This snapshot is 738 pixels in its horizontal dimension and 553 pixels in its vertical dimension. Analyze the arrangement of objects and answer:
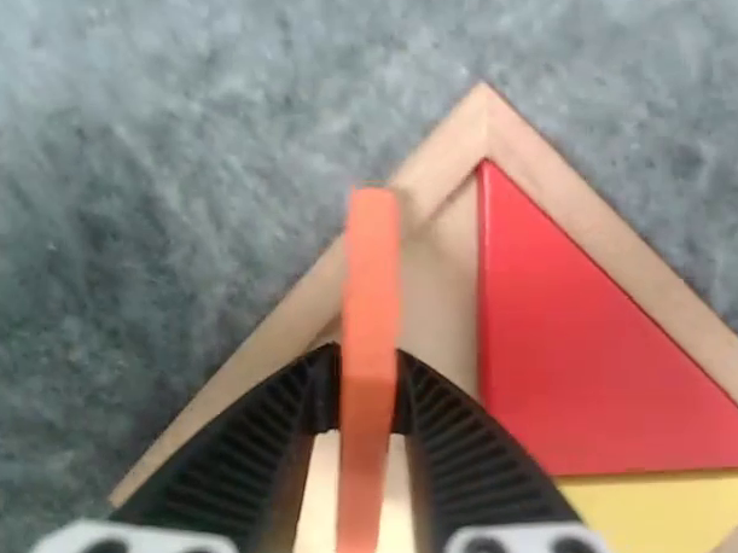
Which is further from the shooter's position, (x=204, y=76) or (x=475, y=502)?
(x=204, y=76)

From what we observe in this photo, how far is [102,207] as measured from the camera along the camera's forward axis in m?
0.116

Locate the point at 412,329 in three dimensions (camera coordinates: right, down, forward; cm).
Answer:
(1.0, 1.2, 12.1)

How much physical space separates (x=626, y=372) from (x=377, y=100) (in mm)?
79

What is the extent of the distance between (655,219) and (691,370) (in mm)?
33

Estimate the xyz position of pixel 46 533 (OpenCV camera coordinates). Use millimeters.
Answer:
(-77, 61, 131)

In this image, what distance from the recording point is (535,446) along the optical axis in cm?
12.4

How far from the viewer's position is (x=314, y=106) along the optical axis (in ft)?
0.367

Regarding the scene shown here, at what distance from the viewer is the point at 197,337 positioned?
0.400 feet

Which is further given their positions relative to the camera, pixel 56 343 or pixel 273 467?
pixel 56 343

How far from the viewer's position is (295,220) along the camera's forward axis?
117 millimetres

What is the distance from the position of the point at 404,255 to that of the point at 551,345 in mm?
38

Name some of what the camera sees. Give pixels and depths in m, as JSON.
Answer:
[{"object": "red triangle", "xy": [567, 339], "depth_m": 0.119}, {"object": "square wooden tray", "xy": [518, 139], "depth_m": 0.111}]

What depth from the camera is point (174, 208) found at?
0.380 feet

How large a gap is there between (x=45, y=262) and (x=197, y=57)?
54 millimetres

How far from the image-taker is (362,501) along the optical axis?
0.371 feet

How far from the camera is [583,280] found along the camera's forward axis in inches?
4.55
